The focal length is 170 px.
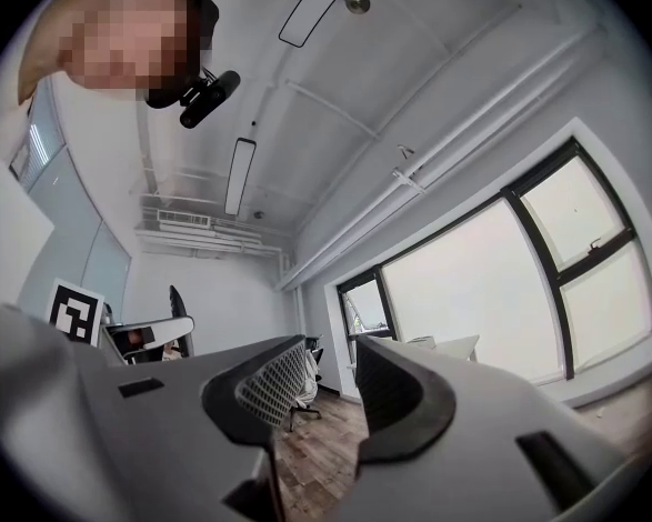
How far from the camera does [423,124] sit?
1.27 metres

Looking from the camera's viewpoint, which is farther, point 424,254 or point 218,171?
point 218,171

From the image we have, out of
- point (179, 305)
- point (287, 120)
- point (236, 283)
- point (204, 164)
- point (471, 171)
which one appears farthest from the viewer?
point (236, 283)

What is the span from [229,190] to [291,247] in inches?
79.99

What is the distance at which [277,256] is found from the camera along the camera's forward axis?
3.47m

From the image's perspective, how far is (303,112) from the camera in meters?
1.57

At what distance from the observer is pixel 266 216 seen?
311.3 cm

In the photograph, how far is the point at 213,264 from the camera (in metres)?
2.96

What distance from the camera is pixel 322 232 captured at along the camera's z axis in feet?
8.98

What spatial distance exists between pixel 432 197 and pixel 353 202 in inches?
40.56

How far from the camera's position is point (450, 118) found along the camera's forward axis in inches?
41.65

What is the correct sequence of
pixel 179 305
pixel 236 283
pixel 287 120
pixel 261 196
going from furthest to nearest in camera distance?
pixel 236 283, pixel 261 196, pixel 287 120, pixel 179 305

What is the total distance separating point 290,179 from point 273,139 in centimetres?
69.4

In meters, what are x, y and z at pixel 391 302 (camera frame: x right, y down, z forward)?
(0.828, 0.531, 2.021)

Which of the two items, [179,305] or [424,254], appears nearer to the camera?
[179,305]

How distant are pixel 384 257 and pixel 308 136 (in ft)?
6.04

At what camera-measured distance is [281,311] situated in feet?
10.79

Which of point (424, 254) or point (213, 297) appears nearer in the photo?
point (424, 254)

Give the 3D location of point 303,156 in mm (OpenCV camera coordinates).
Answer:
(-315, -1481, 2120)

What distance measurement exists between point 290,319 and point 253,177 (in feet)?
8.88

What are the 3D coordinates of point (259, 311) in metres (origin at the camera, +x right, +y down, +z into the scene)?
(-1.289, 0.986, 3.072)

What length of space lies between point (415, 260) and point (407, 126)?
154.1 centimetres

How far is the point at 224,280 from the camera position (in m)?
2.97
